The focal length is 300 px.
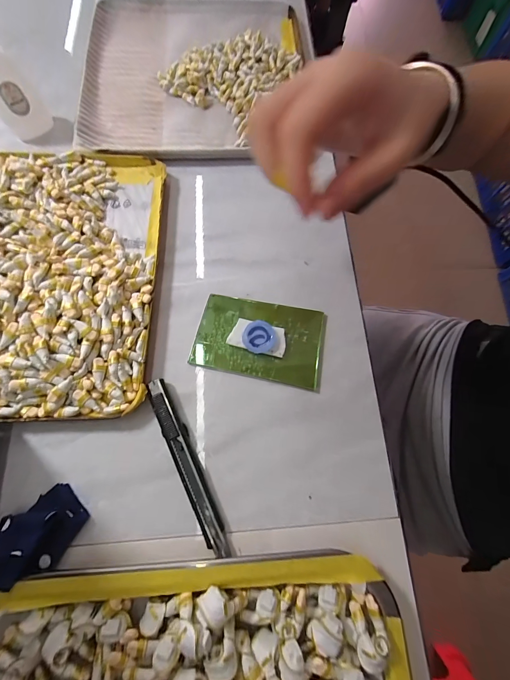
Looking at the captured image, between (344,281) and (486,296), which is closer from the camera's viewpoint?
(344,281)

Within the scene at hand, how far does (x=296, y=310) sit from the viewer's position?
257 millimetres

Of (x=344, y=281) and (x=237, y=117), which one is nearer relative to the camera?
(x=344, y=281)

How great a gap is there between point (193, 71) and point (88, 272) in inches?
10.05

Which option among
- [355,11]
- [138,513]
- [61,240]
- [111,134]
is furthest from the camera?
[355,11]

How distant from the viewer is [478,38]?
4.515 feet

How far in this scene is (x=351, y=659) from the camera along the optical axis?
0.177 meters

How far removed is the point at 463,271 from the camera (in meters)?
1.105

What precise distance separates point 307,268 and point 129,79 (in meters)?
0.296

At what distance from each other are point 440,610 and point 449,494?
3.536ft

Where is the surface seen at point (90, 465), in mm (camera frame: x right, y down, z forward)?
(-122, 93, 220)

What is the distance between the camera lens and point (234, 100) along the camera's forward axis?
0.315m

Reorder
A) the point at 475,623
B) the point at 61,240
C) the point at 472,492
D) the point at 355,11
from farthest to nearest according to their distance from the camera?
the point at 355,11, the point at 475,623, the point at 472,492, the point at 61,240

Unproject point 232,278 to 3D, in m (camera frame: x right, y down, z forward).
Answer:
(-0.020, -0.056, 0.269)

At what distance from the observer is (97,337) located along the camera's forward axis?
22.3 cm

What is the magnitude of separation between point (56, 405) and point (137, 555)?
118mm

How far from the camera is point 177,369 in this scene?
24.2cm

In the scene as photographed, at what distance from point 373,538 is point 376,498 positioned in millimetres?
27

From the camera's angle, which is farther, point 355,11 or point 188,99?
point 355,11

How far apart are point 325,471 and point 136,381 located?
0.161m

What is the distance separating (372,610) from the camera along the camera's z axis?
0.591 feet

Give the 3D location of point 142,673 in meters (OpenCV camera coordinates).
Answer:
(-0.063, 0.186, 0.165)

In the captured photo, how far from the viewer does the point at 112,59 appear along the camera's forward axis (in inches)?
13.11
